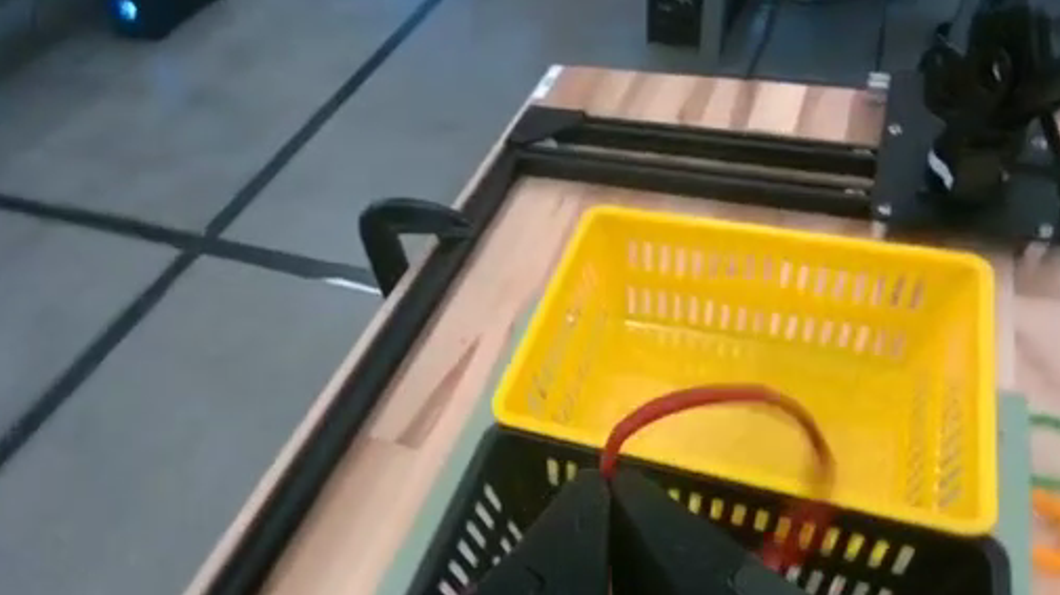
> Give me the width of the yellow basket at (692, 301), please.
6.0 inches
> The black basket at (915, 579) from the yellow basket at (692, 301), distance?
5.5 inches
> Tell me the distance from the viewpoint to the yellow basket at (692, 301).
11.6 inches
> So how far away from us is the black basket at (915, 579) in this picture?
7.9 inches
